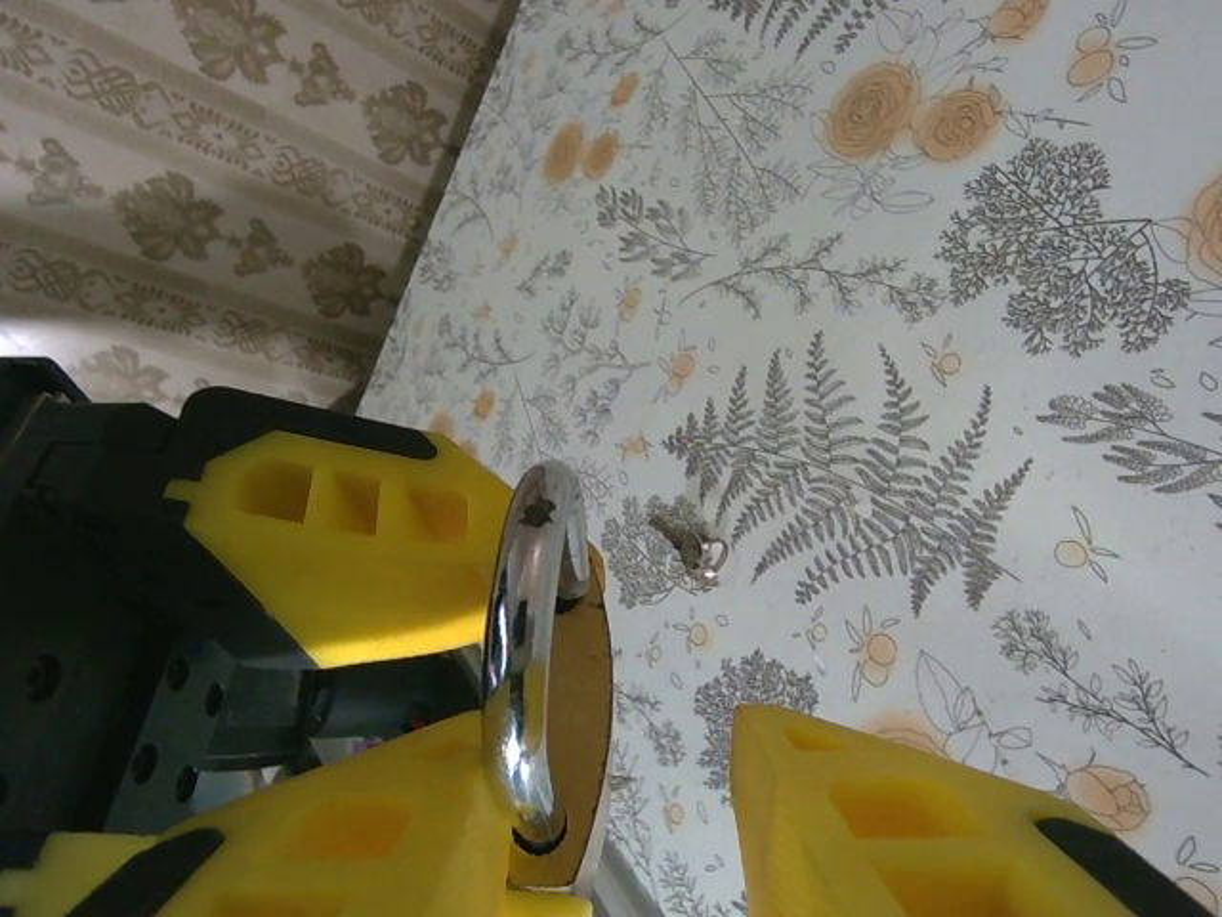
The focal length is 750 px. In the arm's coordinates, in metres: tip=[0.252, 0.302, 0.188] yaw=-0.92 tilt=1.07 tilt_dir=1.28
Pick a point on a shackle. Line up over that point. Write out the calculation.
Shackle: at (520, 669)
Where the gripper would land: (1076, 727)
Gap right in the image ≈ 0.010 m (measured in the arm's xy plane; from this camera angle, the point appears left of the landing spot)
Gap up in the image ≈ 0.008 m
Image right, in the arm's axes = (cos(yaw), sin(yaw)) = (cos(-0.92), sin(-0.92)) = (0.606, -0.796)
Image up, in the arm's axes = (-sin(yaw), cos(yaw)) = (0.796, 0.606)
Move = gap right * image right + gap up * image up = 0.010 * (0.606, -0.796) + 0.008 * (0.796, 0.606) = (0.012, -0.003) m
New position = tip + move = (0.252, 0.302) + (0.012, -0.003) = (0.264, 0.299) m
Distance to move = sqrt(0.012^2 + (-0.003)^2) = 0.012 m
Lined up already (within 0.02 m)? 0.012 < 0.02, so yes
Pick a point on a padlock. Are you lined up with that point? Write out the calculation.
Padlock: at (688, 545)
Where the gripper would land: (1076, 727)
Gap right in the image ≈ -0.134 m
Gap up in the image ≈ 0.077 m
Image right, in the arm's axes = (cos(yaw), sin(yaw)) = (cos(-0.92), sin(-0.92)) = (0.606, -0.796)
Image up, in the arm's axes = (-sin(yaw), cos(yaw)) = (0.796, 0.606)
Move = gap right * image right + gap up * image up = -0.134 * (0.606, -0.796) + 0.077 * (0.796, 0.606) = (-0.020, 0.153) m
New position = tip + move = (0.252, 0.302) + (-0.020, 0.153) = (0.232, 0.455) m
Distance to move = sqrt((-0.020)^2 + 0.153^2) = 0.154 m
Lined up (within 0.02 m)? 0.154 >= 0.02, so no
